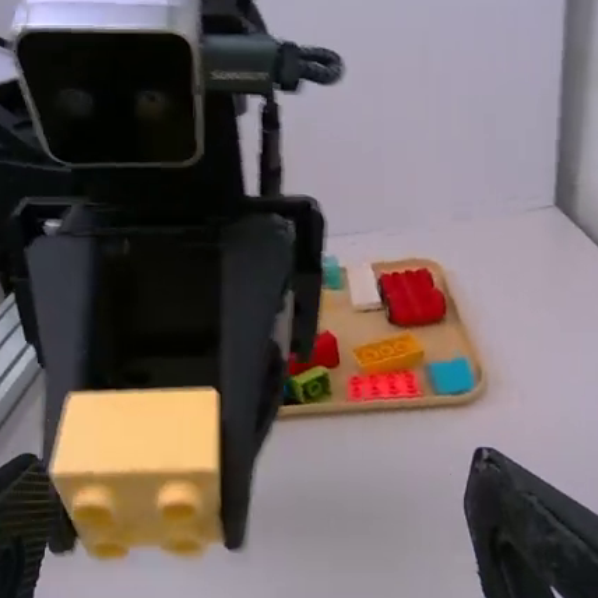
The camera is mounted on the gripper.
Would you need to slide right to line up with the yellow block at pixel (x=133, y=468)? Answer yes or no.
no
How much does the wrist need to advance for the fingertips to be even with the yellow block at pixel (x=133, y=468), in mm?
6 millimetres
